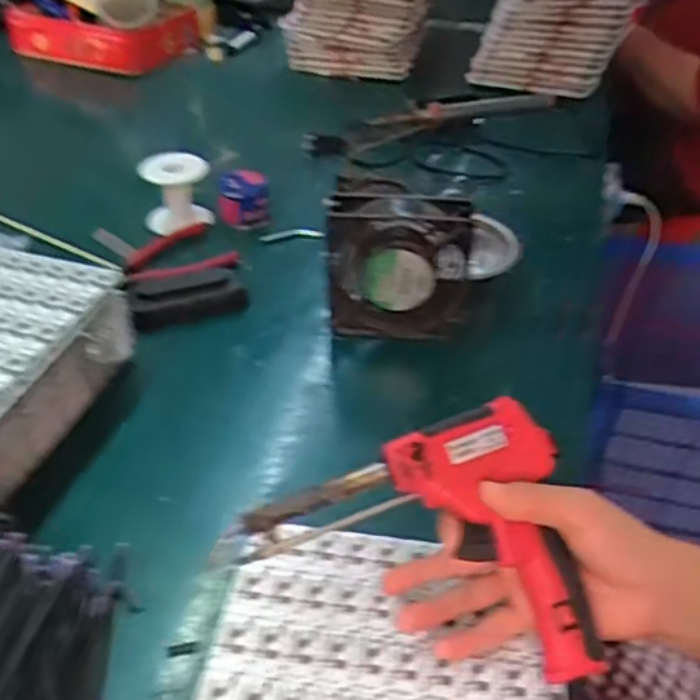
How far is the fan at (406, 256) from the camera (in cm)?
62.3
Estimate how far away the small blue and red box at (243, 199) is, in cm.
77.9
